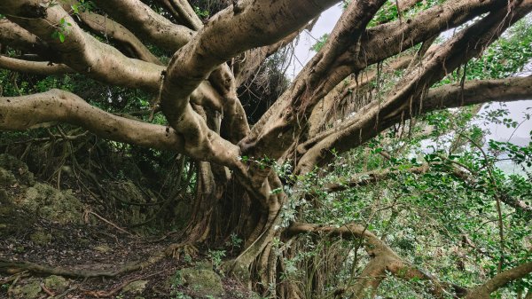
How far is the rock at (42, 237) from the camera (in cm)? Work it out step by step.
Opposite edges: (29, 237), (51, 237)
Actual size: about 27.3 cm
Size in the image = 51 - 29 = 22 px
Focal length: about 340 px
Distance from the camera = focal length * actual size / size in the image = 340 * 27.3 / 22 = 421.9 cm
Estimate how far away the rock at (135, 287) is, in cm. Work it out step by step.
Opposite edges: (122, 288), (146, 285)
Actual size: about 23.5 cm
Size in the image = sqrt((146 - 122)^2 + (288 - 285)^2) = 24 px
Distance from the camera = focal length * actual size / size in the image = 340 * 23.5 / 24 = 332.9 cm
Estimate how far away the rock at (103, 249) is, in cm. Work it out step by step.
Opposite edges: (93, 249), (111, 248)
Actual size: about 24.0 cm
Size in the image = sqrt((111 - 93)^2 + (249 - 248)^2) = 18 px
Distance from the camera = focal length * actual size / size in the image = 340 * 24.0 / 18 = 453.3 cm
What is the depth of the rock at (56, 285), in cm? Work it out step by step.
Opposite edges: (43, 283), (69, 283)
Actual size: about 24.8 cm
Size in the image = 69 - 43 = 26 px
Distance from the camera = focal length * actual size / size in the image = 340 * 24.8 / 26 = 324.3 cm
